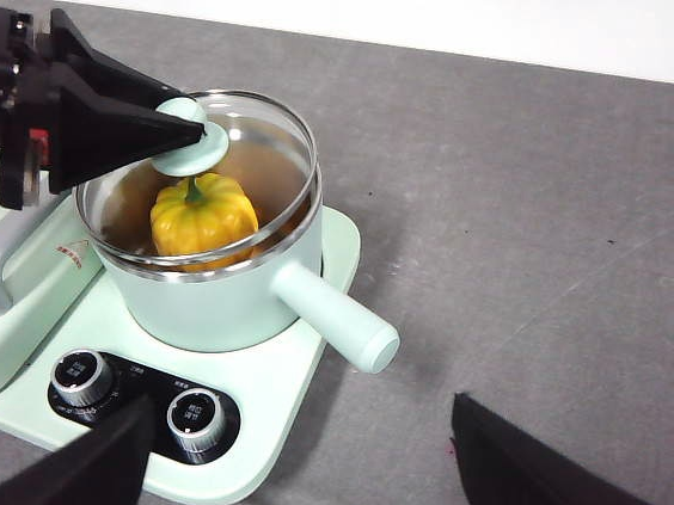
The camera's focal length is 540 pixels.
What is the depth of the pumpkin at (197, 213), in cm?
39.4
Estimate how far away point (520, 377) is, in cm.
41.2
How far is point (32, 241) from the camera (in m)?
0.39
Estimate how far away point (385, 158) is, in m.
0.59
